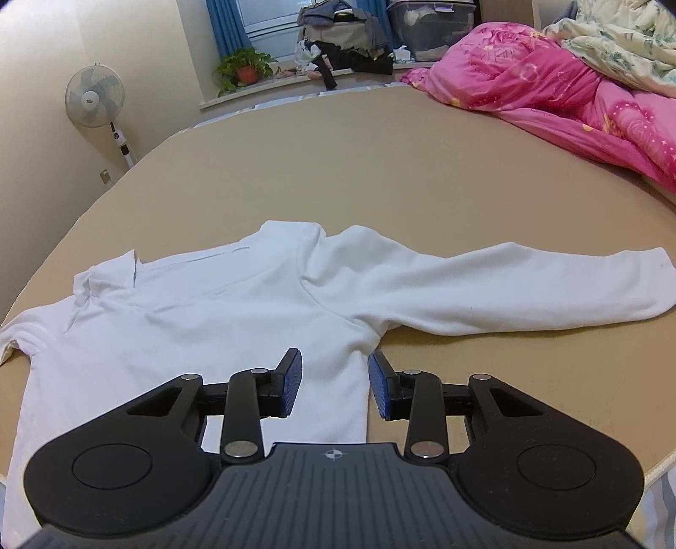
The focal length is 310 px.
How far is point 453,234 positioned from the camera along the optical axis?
1.280ft

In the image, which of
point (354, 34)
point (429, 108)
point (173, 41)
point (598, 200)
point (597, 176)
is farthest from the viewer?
point (354, 34)

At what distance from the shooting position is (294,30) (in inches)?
75.30

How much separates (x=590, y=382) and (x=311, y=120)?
1001 millimetres

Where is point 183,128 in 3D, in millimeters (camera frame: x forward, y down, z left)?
(1835, -1087, 1095)

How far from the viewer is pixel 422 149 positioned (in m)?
0.619

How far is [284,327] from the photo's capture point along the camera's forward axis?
0.289 meters

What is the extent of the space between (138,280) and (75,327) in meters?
0.129

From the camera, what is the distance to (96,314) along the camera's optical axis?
35.4 cm

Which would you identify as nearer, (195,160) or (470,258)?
(470,258)

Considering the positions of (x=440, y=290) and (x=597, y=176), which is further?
(x=597, y=176)

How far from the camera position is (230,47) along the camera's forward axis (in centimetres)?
191.8

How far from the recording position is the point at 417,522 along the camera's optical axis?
39mm

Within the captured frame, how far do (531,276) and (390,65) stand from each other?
1.895 meters

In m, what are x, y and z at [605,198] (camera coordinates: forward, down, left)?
(0.415, -0.158, -0.494)

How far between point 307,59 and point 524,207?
1885 millimetres

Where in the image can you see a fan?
[95,99]

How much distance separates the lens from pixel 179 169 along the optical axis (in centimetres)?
82.2
